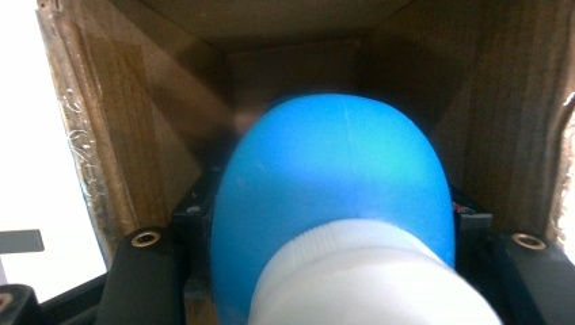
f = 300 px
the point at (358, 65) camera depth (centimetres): 21
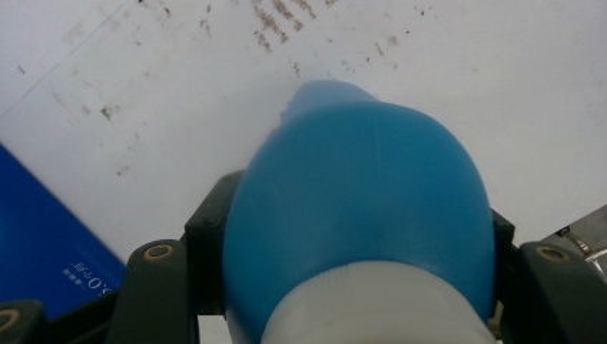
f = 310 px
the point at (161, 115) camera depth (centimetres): 21
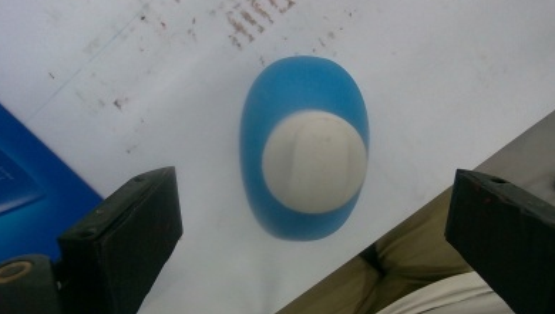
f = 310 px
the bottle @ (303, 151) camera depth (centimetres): 9
